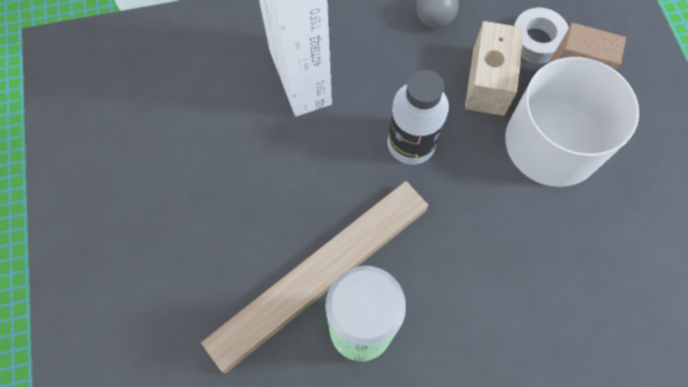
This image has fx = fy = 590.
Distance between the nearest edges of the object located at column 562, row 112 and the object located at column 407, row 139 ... 7 centimeters
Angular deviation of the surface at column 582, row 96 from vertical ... 1 degree
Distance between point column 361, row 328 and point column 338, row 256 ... 14 centimeters
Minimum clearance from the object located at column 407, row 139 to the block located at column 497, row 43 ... 4 centimeters
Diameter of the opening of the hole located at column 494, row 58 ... 2 centimeters
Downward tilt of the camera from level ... 70 degrees
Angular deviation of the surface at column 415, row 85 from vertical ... 90 degrees
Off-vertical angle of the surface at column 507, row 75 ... 90 degrees
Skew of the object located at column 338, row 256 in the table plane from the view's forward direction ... 51 degrees
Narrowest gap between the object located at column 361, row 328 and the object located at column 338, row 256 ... 2 centimeters
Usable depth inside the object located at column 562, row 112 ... 7 centimeters
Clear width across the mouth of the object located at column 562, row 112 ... 9 centimeters
